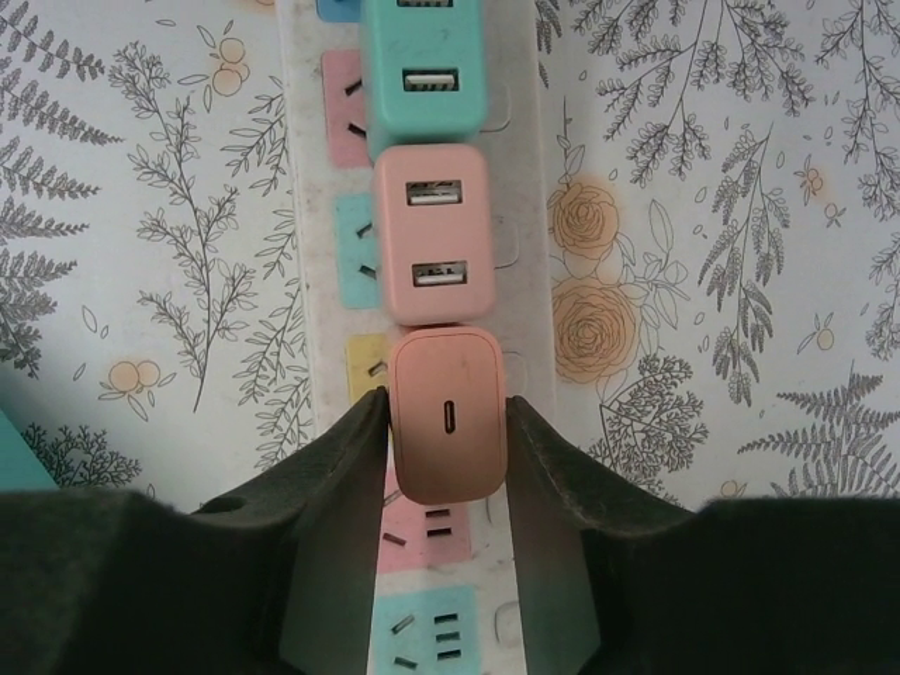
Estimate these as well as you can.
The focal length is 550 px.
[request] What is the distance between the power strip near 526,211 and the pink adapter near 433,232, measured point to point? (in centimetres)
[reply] Roughly 5.9 centimetres
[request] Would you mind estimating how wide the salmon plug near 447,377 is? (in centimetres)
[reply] Roughly 2.7 centimetres
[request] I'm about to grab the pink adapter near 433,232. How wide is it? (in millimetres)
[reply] Roughly 26 millimetres
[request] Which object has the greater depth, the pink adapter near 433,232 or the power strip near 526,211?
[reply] The power strip
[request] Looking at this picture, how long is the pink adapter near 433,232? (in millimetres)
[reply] Roughly 40 millimetres
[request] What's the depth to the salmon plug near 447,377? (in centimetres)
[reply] Roughly 13.0 centimetres
